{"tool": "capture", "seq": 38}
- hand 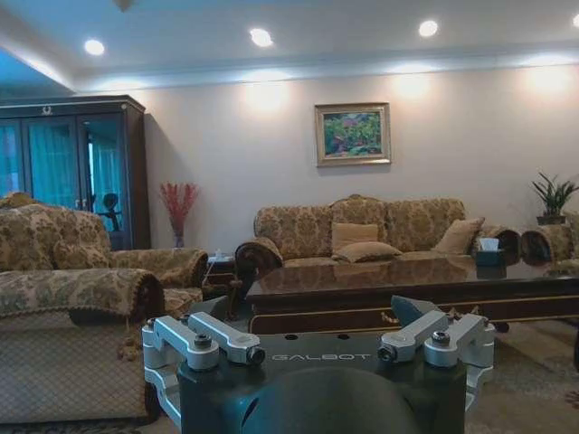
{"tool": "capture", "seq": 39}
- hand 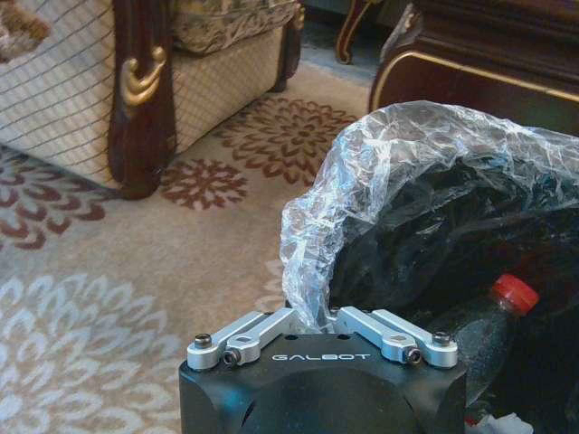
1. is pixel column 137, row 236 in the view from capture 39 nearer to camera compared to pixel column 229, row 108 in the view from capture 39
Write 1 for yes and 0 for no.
1
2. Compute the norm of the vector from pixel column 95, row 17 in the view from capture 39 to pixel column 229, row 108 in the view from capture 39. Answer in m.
0.52 m
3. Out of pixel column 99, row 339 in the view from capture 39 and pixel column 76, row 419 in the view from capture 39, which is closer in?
Pixel column 76, row 419 in the view from capture 39 is nearer the lens.
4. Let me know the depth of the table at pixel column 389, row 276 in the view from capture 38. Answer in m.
Depth: 1.91 m.
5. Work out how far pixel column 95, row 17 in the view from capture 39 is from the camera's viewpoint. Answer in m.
Close to 0.57 m.
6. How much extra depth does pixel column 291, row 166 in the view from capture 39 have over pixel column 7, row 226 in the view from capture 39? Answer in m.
Close to 0.34 m.
